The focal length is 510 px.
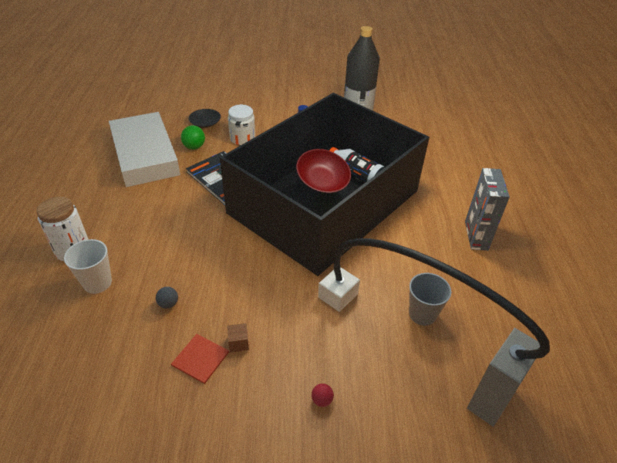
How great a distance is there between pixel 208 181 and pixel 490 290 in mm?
824

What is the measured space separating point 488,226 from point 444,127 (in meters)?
0.523

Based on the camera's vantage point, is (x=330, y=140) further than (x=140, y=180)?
Yes

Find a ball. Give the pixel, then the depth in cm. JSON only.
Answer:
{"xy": [322, 395], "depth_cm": 88.1}

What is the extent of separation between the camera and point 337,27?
6.792 ft

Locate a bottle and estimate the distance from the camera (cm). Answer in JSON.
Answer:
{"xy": [359, 164], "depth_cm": 132.0}

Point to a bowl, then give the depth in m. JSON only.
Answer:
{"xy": [204, 117], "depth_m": 1.559}

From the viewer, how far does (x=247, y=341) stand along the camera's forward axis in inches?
37.94

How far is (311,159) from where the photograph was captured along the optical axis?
127.1cm

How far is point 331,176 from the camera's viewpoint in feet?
4.157

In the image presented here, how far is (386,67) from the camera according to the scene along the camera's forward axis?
6.012ft

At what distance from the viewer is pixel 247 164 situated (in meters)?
1.221

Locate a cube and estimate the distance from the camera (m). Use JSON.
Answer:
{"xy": [237, 337], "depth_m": 0.961}

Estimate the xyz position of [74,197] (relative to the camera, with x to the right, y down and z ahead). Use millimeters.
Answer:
(-591, -85, 1287)

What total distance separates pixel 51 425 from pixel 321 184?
0.750 meters

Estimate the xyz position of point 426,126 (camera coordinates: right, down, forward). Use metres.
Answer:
(0.363, -0.320, 1.561)

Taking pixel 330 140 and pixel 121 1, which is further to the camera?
pixel 121 1

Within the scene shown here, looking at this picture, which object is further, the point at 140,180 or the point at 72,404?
the point at 140,180

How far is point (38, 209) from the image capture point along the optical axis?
3.474ft

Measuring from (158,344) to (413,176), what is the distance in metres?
0.711

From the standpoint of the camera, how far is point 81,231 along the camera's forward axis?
3.643 ft
